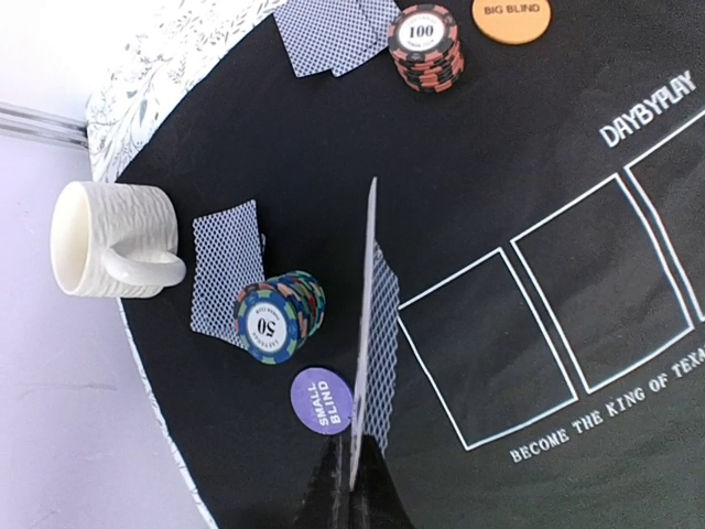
Q: Of the orange BIG BLIND disc near (512, 17) and the point at (382, 481), which lies nearer to the camera?
A: the point at (382, 481)
Q: Which is closer: the point at (384, 346), the cream mug near (105, 239)?
A: the point at (384, 346)
Q: What's the distance to the purple SMALL BLIND disc near (322, 399) from the camera position, in millimetres? A rough figure will do. Don't use digits.
A: two hundred thirty millimetres
Q: From where the camera sits, does the point at (220, 485) lie nearer than the point at (668, 214)? (yes/no)
A: no
Q: For this image, determine the depth of the point at (239, 375). Use millimetres. A rough figure will do. Don't use digits.
A: two hundred sixty-five millimetres
Q: Guess how far the point at (172, 256) is from the lens. Use millimetres. A rough figure will do. Don't use digits.
A: two hundred seventy-six millimetres
Q: Find the distance between the point at (267, 186) and the camera. Use millimetres. A rough figure will do. Don't use digits.
A: two hundred fifty-four millimetres
